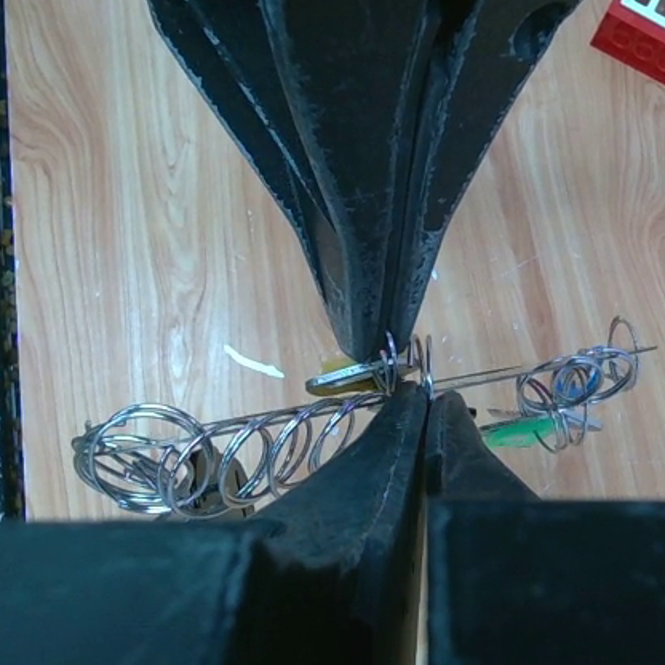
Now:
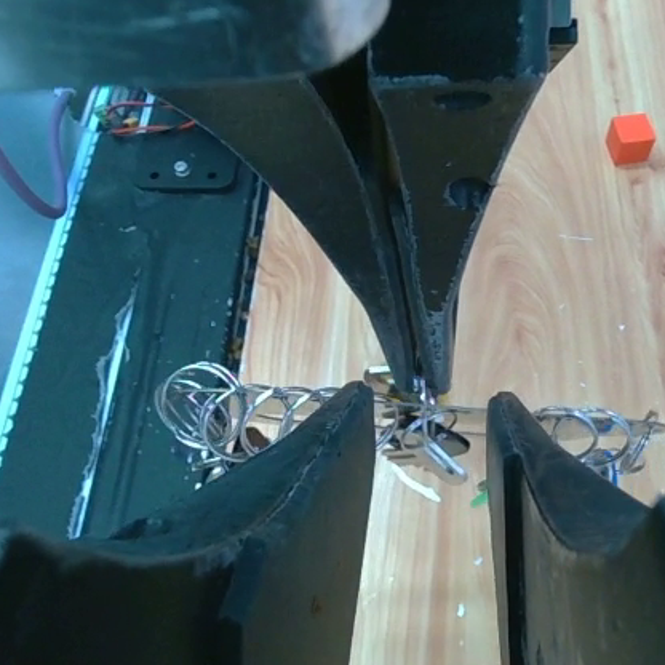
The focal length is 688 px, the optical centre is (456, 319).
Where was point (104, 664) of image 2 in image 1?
on the gripper
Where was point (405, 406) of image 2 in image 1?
moved
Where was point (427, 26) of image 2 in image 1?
moved
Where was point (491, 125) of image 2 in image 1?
moved
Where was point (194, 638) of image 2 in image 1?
on the gripper
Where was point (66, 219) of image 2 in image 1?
out of view
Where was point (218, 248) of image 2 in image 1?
out of view
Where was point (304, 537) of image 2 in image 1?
on the gripper
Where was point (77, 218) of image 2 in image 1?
out of view
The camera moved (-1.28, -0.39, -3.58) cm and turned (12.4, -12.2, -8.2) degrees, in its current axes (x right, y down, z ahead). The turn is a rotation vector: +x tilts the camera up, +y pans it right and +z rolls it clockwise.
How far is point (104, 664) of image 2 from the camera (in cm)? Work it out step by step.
Same point in image 1: it moves with the camera, so can't triangulate
Depth ~ 4.6 cm
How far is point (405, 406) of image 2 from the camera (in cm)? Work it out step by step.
Same point in image 1: it moved, so can't triangulate
Depth ~ 17.5 cm
